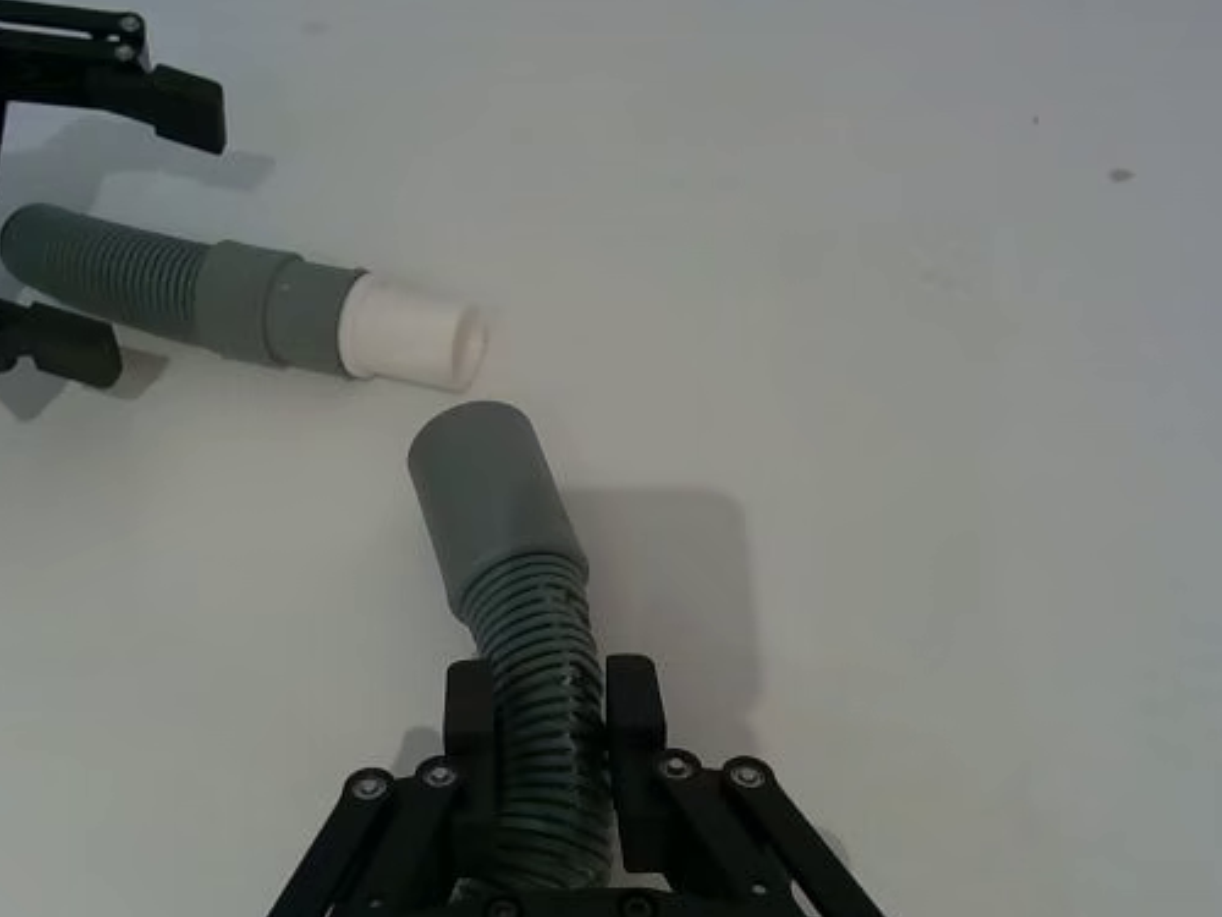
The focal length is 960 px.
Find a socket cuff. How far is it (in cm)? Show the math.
Pixel: (490, 490)
Endpoints: (428, 528), (553, 479)
Apparent size = sqrt((553 - 428)^2 + (528 - 479)^2) = 134 px
True size: about 2.5 cm
Depth = focal length * true size / apparent size = 960 * 2.5 / 134 = 17.9 cm
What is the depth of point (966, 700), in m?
0.167
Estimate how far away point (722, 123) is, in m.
0.243
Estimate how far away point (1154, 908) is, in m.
0.148
